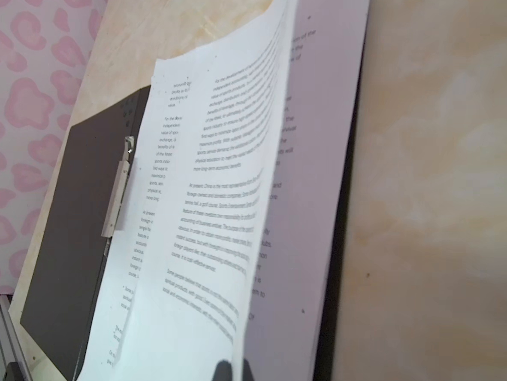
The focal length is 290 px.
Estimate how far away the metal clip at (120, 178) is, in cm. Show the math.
Physical size ≈ 10.2 cm
Edges: (106, 237), (131, 136)
Size in the image = √((131 − 106)² + (237 − 136)²) = 104 px
Depth = focal length × physical size / size in the image = 290 × 10.2 / 104 = 28.4 cm
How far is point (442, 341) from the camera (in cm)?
10.6
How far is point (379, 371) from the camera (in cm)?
11.7
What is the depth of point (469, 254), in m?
0.107
